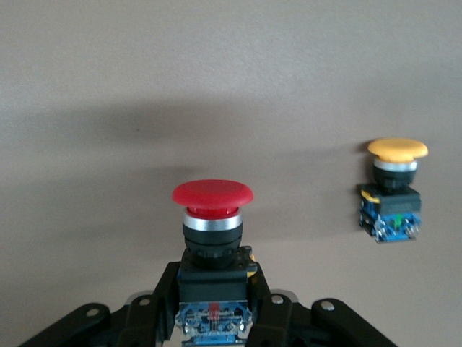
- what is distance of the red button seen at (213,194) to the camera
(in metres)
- Around 0.127 m
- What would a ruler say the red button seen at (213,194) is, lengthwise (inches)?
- Around 1.5 in
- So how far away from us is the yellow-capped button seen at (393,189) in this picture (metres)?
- Around 0.208 m
